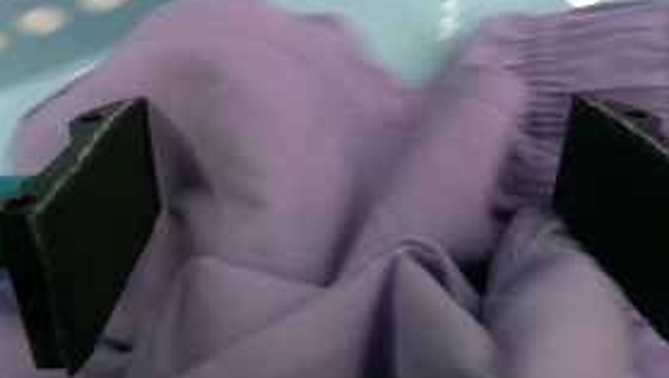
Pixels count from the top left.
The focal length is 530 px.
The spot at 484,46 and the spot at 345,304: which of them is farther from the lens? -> the spot at 484,46
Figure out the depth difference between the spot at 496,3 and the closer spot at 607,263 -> 4.2 cm
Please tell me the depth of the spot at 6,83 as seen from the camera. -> 13.2 cm
